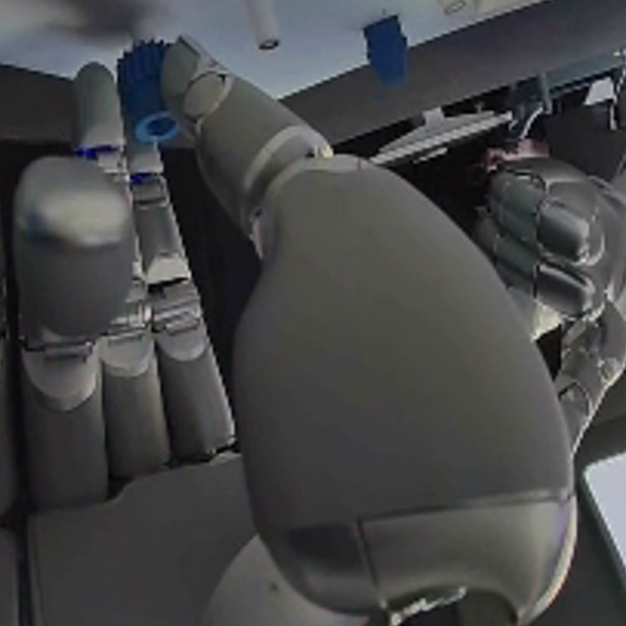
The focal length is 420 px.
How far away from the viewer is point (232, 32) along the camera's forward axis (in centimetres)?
14.5

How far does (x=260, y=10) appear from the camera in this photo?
114mm

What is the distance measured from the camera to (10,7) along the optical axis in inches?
3.00

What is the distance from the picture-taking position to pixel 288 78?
0.225m

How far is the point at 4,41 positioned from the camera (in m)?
0.089

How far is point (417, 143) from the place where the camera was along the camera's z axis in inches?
62.49

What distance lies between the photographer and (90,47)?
115mm

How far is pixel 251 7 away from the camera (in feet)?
0.377

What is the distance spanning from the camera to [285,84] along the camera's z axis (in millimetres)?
234
